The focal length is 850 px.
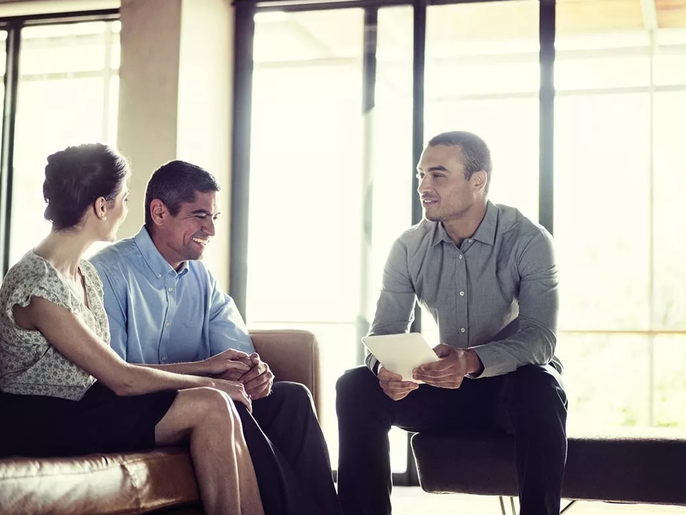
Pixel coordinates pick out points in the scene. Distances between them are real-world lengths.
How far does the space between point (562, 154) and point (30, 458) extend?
4232 mm

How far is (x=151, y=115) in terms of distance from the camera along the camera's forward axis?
12.6 ft

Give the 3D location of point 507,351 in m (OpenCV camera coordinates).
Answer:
(0.44, 0.25, 2.28)

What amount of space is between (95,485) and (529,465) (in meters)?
1.01

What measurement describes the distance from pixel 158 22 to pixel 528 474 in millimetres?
2745

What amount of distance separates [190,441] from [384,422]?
0.61 m

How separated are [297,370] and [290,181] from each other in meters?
1.81

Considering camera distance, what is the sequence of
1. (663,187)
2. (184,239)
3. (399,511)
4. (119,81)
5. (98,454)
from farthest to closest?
1. (663,187)
2. (119,81)
3. (399,511)
4. (184,239)
5. (98,454)

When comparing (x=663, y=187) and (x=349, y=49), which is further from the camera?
(x=663, y=187)

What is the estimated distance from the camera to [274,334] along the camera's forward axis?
2596mm

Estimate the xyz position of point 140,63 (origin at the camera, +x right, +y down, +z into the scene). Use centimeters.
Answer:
(-93, -89, 387)

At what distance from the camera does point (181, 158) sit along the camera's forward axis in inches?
150

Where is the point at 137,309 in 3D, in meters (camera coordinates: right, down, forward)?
(-0.57, 0.14, 2.33)

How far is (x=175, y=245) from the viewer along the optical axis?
7.92 ft

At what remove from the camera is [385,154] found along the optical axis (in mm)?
4007

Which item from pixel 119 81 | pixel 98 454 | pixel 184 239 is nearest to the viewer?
pixel 98 454

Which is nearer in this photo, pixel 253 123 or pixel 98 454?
pixel 98 454

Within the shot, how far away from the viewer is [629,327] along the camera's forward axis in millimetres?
5517

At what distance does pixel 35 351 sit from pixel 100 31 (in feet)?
9.23

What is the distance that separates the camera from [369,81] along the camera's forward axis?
402 centimetres

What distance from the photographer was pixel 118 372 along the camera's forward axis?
196cm

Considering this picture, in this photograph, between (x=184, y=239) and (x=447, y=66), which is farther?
(x=447, y=66)

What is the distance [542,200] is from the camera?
12.3 ft
